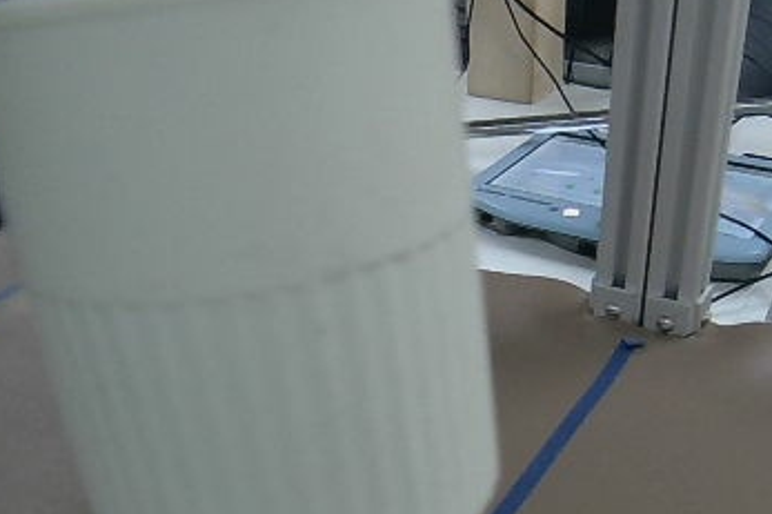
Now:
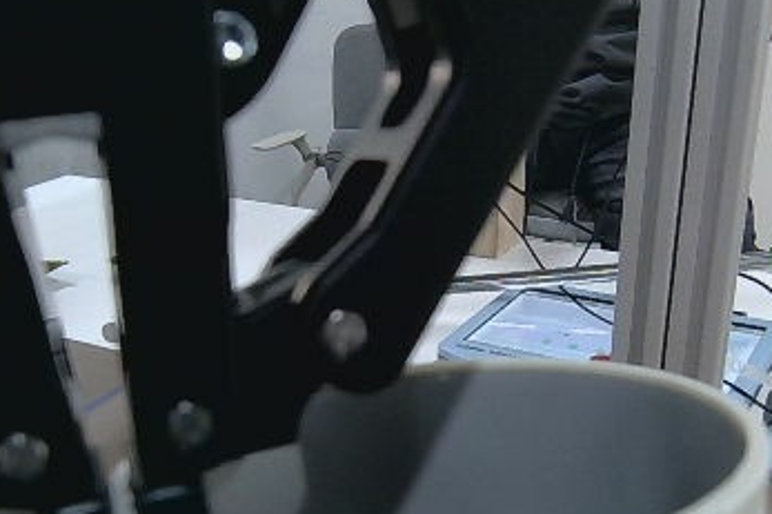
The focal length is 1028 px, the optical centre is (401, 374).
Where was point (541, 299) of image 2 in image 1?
[571, 144]
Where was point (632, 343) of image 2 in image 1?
[627, 174]
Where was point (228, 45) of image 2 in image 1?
out of view
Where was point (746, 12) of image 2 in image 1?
out of view
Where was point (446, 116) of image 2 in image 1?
out of view
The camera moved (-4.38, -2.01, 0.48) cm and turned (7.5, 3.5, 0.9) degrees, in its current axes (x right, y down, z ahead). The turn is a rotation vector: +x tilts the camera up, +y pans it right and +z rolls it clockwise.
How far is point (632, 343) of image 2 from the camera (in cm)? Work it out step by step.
Same point in image 1: (627, 174)
Lens distortion: small
Corrected for the turn = (627, 174) rotated by (-7.5, -3.5, -0.9) degrees = (557, 310)
Shift in x = 557 - 632 = -75 px
Pixels from centre = 557 - 401 = 156 px
Depth = (focal length · move right - pixels from centre · move ahead) / shift = (1028 · (-4.38) - 156 · 0.48) / (-75) = (-4502.64 - 74.88) / (-75) = -4577.52 / (-75) = 61.0 cm
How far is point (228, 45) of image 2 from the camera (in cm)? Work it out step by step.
Same point in image 1: out of view, so can't triangulate
Depth by eye ≈ 11.5 cm
